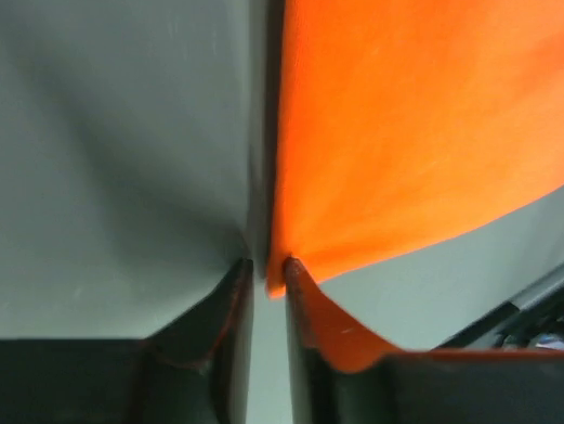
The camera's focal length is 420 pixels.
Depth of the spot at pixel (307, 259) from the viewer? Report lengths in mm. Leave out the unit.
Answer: 164
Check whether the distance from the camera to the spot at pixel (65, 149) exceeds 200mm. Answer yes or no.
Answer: no
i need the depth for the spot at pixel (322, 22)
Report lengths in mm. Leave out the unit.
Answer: 105
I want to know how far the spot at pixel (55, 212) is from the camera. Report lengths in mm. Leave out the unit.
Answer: 102
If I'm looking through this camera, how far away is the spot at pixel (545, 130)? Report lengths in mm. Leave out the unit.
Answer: 196
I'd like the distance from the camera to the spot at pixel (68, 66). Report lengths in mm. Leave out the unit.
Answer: 86
